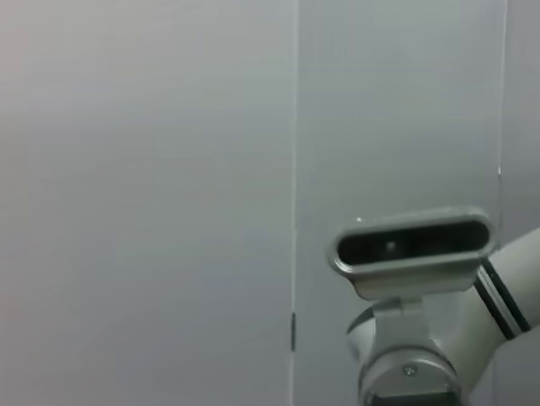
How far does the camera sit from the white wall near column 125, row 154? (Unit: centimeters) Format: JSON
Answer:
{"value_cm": 89.4}
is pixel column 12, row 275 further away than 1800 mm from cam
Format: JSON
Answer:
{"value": false}
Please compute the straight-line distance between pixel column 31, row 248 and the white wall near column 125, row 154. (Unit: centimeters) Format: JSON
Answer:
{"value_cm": 14.0}
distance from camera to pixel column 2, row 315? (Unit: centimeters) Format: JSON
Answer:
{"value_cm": 88.0}
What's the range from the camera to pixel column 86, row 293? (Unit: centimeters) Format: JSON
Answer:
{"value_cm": 88.5}
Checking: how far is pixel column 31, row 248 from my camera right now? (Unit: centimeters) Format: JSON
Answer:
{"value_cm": 88.5}
